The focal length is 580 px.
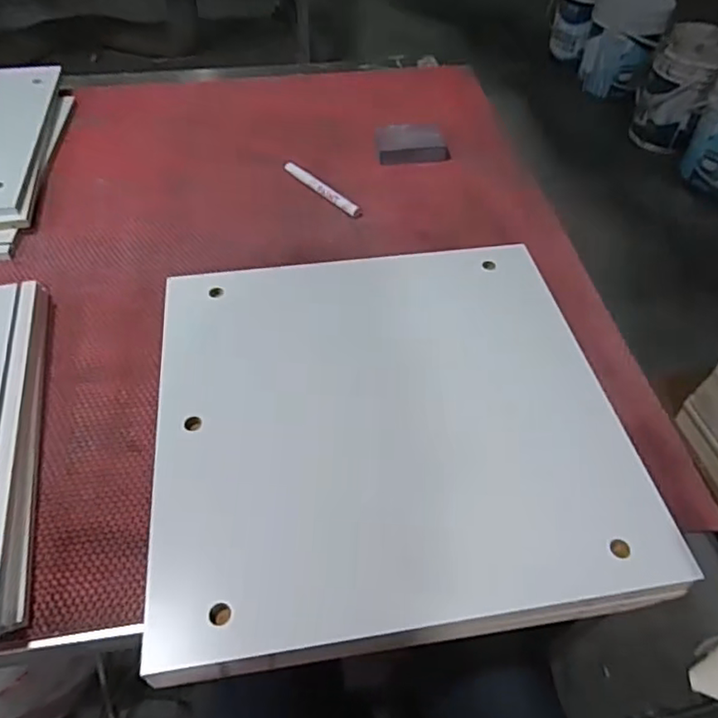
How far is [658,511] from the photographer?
0.442m

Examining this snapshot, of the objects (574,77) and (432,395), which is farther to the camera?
(574,77)

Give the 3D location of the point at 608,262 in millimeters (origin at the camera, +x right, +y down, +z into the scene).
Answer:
(685, -265, 1590)

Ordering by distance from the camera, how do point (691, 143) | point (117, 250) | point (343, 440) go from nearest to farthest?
1. point (343, 440)
2. point (117, 250)
3. point (691, 143)

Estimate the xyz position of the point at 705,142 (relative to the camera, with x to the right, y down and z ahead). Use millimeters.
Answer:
(1052, -658, 1759)

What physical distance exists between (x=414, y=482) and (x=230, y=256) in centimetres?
36.7

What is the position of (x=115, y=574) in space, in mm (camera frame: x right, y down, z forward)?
(-200, 177, 477)

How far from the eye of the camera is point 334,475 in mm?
508

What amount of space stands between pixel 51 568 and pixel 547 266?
57.9 centimetres

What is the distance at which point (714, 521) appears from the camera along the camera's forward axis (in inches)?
20.12

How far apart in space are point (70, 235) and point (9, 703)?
704 millimetres

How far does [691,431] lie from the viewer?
1.168m

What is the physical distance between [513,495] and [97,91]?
0.925 metres

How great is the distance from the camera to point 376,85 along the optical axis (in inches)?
38.72

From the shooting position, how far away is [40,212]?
0.758 metres

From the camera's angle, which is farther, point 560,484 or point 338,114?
point 338,114

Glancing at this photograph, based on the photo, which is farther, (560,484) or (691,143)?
(691,143)

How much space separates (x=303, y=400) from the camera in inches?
20.90

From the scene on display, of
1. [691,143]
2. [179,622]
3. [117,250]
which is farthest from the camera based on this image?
[691,143]

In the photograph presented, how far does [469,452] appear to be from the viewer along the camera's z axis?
0.517 metres

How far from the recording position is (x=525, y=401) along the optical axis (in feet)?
1.722

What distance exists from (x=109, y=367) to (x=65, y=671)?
625 mm

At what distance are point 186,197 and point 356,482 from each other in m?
0.498
